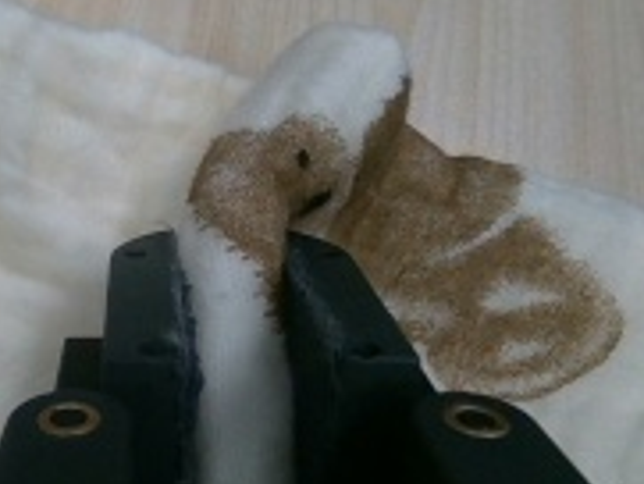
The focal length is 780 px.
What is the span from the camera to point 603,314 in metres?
0.144

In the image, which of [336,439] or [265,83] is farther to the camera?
[265,83]

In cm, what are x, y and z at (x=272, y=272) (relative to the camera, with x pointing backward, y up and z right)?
(-9.7, -0.4, -0.6)

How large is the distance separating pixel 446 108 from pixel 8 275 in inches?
3.64

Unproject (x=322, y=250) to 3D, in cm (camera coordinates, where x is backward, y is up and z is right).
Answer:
(-10.0, -0.1, 0.0)

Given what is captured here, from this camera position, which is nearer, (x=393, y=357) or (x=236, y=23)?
(x=393, y=357)

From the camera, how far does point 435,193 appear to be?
12.0 centimetres

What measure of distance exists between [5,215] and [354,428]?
5.2cm

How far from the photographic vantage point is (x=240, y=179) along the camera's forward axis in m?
0.099

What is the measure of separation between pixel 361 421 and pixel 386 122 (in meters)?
0.053

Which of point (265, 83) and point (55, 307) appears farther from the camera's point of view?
point (265, 83)

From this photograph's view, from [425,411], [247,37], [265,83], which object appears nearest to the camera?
[425,411]

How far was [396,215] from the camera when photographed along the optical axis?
117 mm

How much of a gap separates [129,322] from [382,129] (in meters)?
0.052

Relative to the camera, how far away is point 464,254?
0.124 meters

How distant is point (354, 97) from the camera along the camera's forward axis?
0.373ft

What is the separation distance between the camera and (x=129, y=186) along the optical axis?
10.5 cm

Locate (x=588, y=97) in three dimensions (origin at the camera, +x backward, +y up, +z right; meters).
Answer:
(-0.167, 0.028, 0.051)

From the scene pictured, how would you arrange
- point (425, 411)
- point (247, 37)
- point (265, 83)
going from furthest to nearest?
point (247, 37)
point (265, 83)
point (425, 411)

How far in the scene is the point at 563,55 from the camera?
17.0 cm

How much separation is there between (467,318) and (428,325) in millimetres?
12

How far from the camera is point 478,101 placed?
0.158 metres

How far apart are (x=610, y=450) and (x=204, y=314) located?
0.257 feet
